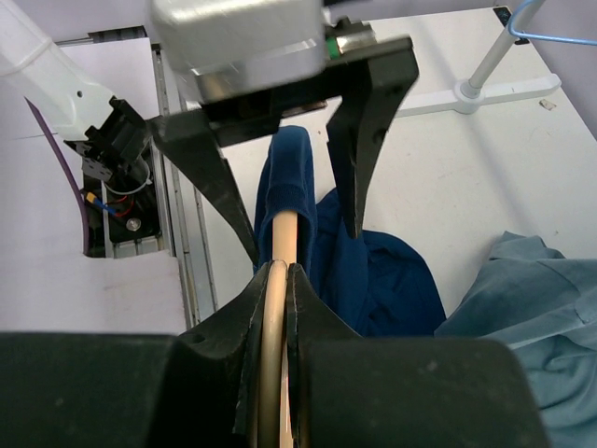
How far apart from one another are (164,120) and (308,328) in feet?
0.34

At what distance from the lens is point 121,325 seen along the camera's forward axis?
468 mm

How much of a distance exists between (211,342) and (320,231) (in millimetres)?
459

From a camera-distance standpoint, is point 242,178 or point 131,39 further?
point 131,39

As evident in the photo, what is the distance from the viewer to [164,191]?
0.55 m

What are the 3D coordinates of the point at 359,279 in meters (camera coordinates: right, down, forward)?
(0.082, 0.067, 0.492)

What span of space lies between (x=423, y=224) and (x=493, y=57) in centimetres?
28.2

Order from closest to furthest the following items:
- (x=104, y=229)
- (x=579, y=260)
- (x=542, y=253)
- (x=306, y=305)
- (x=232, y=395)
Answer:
1. (x=232, y=395)
2. (x=306, y=305)
3. (x=579, y=260)
4. (x=542, y=253)
5. (x=104, y=229)

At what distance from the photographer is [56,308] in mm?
471

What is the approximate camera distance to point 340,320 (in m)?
0.09

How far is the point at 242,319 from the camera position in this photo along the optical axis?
0.09 metres

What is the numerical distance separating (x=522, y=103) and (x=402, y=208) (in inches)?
13.48

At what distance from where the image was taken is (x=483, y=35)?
737mm

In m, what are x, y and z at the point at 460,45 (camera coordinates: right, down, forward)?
(0.322, -0.368, 0.721)

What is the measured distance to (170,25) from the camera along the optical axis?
84 millimetres

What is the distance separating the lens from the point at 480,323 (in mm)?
391

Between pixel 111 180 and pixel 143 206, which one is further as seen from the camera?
pixel 143 206
